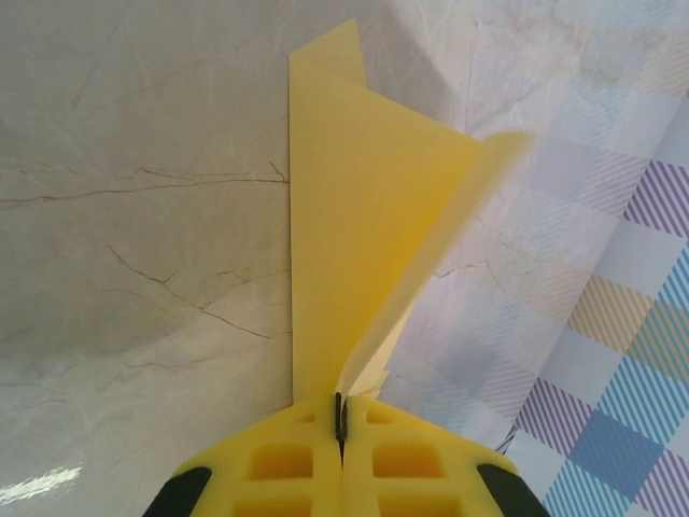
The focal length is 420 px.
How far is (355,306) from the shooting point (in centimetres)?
14.1

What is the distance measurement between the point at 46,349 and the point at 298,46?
0.09 m

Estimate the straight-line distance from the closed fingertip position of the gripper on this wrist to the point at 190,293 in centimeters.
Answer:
4.8

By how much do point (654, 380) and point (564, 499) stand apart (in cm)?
21.5

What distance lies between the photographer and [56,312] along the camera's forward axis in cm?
8.3

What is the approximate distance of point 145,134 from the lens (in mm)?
81

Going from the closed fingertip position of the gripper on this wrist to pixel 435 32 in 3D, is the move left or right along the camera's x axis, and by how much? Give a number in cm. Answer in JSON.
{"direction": "right", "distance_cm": 2.9}

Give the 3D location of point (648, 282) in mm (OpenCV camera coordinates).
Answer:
(419, 31, 565)

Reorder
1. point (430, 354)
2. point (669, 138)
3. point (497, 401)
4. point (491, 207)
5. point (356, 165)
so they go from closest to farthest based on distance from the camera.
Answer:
point (356, 165) → point (491, 207) → point (430, 354) → point (497, 401) → point (669, 138)

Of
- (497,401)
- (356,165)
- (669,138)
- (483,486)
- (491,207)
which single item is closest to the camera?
(483,486)

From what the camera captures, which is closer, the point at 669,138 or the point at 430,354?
the point at 430,354

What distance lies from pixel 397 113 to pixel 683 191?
2.004ft

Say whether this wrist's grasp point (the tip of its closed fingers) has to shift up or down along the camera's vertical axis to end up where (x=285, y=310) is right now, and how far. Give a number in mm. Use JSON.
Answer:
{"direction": "up", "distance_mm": 19}

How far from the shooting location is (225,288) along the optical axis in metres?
0.11

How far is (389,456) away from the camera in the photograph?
0.07 meters

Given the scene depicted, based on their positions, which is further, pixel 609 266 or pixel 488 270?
pixel 609 266

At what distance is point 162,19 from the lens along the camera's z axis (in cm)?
7.5

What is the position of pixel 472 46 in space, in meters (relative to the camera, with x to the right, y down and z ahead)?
(0.047, -0.075, 0.148)

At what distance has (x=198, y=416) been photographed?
0.410ft

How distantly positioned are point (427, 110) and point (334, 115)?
0.153ft

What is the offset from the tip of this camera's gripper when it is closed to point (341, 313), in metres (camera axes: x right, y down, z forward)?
(0.000, -0.017, 0.048)

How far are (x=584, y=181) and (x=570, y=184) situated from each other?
0.04 m

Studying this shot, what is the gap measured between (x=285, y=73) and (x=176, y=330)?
0.07 metres

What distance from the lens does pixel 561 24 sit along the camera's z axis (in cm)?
19.1

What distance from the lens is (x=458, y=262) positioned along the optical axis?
21.7 centimetres

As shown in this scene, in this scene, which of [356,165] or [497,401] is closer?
[356,165]

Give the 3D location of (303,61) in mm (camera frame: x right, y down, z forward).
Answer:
(-8, -47, 100)
